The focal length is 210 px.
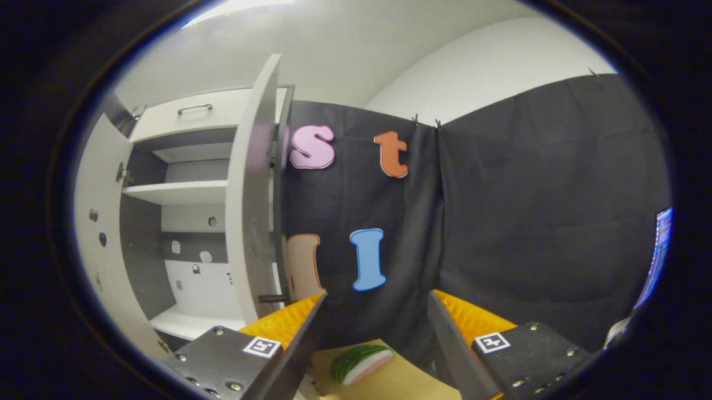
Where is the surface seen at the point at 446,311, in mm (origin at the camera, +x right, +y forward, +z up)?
(56, 98, -79)

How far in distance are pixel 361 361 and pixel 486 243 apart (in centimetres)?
73.4

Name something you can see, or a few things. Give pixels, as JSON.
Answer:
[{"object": "watermelon slice", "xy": [359, 364]}]

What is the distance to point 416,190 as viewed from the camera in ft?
3.167

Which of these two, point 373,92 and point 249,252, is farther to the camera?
point 373,92

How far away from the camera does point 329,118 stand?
933mm

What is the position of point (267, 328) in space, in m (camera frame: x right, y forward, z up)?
(-0.055, 0.086, -0.083)

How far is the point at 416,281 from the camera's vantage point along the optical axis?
2.724 feet

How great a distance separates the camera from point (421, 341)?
2.500 ft

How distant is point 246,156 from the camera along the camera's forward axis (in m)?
0.161

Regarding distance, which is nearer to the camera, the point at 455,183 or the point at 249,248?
the point at 249,248

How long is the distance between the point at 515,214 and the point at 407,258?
1.740 feet

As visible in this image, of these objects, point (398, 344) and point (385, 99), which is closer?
point (398, 344)

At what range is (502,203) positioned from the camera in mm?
681

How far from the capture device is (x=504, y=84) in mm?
751

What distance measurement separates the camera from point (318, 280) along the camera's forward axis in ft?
2.356

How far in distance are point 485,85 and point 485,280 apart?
4.223ft

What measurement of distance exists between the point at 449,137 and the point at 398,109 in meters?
0.883
